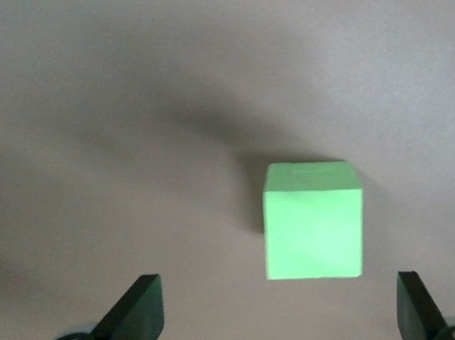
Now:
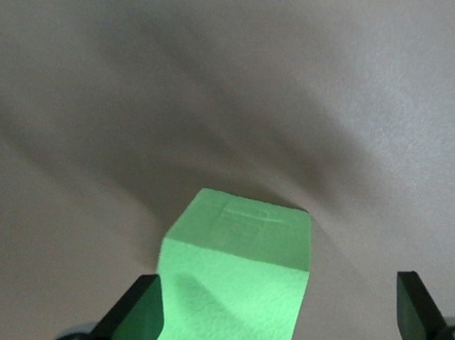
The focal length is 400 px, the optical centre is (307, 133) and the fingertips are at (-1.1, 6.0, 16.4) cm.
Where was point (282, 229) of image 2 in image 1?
[334, 173]
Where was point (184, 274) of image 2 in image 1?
[286, 209]
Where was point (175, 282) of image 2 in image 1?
[281, 216]
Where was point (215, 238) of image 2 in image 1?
[295, 185]
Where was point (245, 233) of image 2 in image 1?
[312, 179]
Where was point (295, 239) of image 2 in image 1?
[345, 176]
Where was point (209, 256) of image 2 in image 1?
[296, 195]
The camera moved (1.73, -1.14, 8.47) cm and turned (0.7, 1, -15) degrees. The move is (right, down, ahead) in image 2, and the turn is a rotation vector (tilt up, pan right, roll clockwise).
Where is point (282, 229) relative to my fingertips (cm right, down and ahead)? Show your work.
Same point in image 1: (334, 173)
Lens distortion: small
Without the rotation = (334, 173) rotated by (-0.7, -1, 15) degrees = (315, 183)
Disparity in y = 183 - 229 = -46 px
Pixels from centre = 183 - 133 = 50 px
Depth = (focal length × move down - pixels from centre × move ahead) / disparity = (400 × (-1.14) - 50 × 8.47) / (-46) = (-456 - 423.5) / (-46) = -879.5 / (-46) = 19.1 cm
Right of the camera = (x - centre x) × depth / focal length = (282 - 307) × 19.1 / 400 = -1.2 cm
Down from the camera = (y - centre y) × depth / focal length = (229 - 133) × 19.1 / 400 = 4.6 cm
Offset = (right, down, depth) - fingertips = (-1.2, 4.6, 19.1) - (-1.1, 6.0, 16.4) = (-0.1, -1.4, 2.7) cm
Would closing now pinch that exact spot? no
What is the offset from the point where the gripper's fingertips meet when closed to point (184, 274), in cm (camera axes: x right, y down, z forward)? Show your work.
Same point in image 1: (286, 209)
Lens distortion: small
Without the rotation = (286, 209) rotated by (-0.7, -1, 15) degrees = (259, 205)
Disparity in x = 259 - 184 = 75 px
Pixels from centre = 259 - 307 = -48 px
Depth = (focal length × move right - pixels from centre × move ahead) / disparity = (400 × 1.73 - (-48) × 8.47) / 75 = (692 - (-406.56)) / 75 = 1098.56 / 75 = 14.6 cm
Right of the camera = (x - centre x) × depth / focal length = (184 - 307) × 14.6 / 400 = -4.5 cm
Down from the camera = (y - centre y) × depth / focal length = (274 - 133) × 14.6 / 400 = 5.1 cm
Offset = (right, down, depth) - fingertips = (-4.5, 5.1, 14.6) - (-1.1, 6.0, 16.4) = (-3.4, -0.9, -1.8) cm
Would closing now pinch that exact spot? maybe
